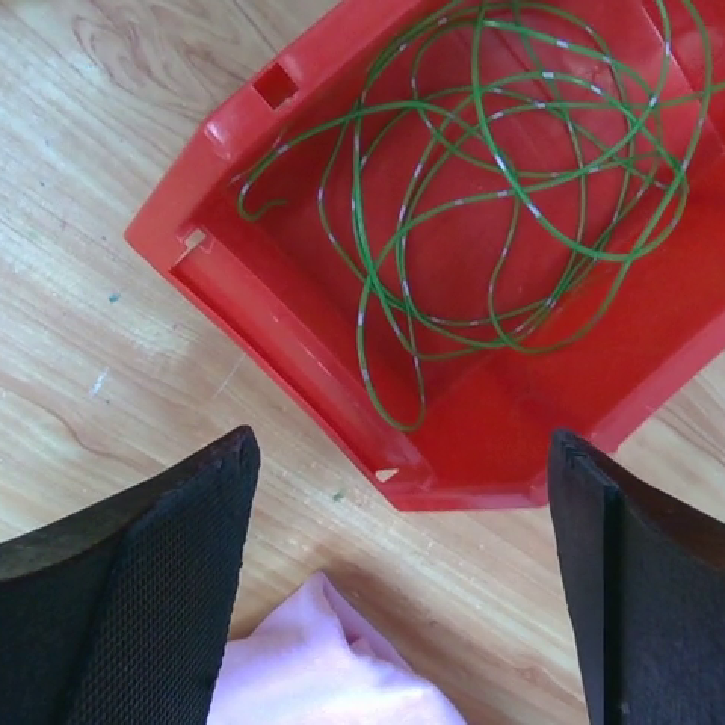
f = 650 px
> Which way is the pink cloth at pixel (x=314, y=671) from the fingertips, left or right, and how far?
left by 3 cm
> So how far away from us is the pink cloth in this picture?
22 cm
